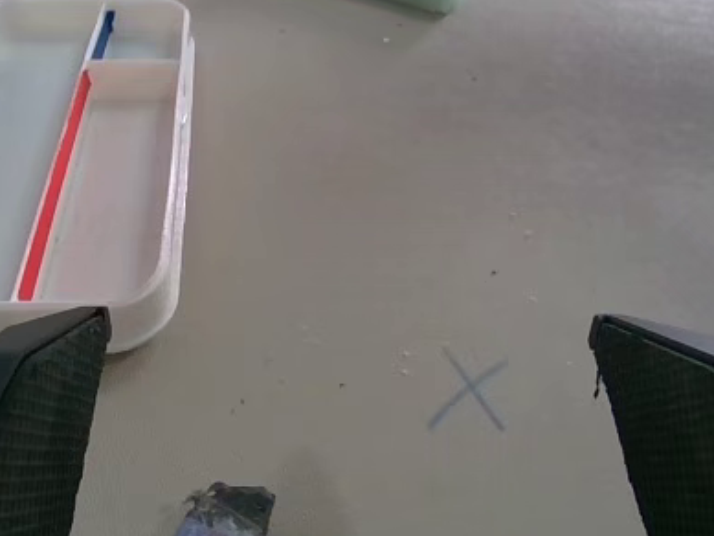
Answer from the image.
Question: Please report the distance between the lens and pixel column 22, row 57. A rough figure will do.
Answer: 0.30 metres.

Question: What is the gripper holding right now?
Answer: Nothing, its jaws are open

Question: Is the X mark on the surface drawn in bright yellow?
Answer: No, the X mark is a greyish blue.

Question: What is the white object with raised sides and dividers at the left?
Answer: A divided tray

Question: Depth estimate for the faint pencilled cross seen at column 467, row 390, please. A rough figure will do.
Answer: 0.19 metres.

Question: If you measured from the camera, would pixel column 410, row 360 or pixel column 654, row 74 be closer?
Answer: Pixel column 410, row 360.

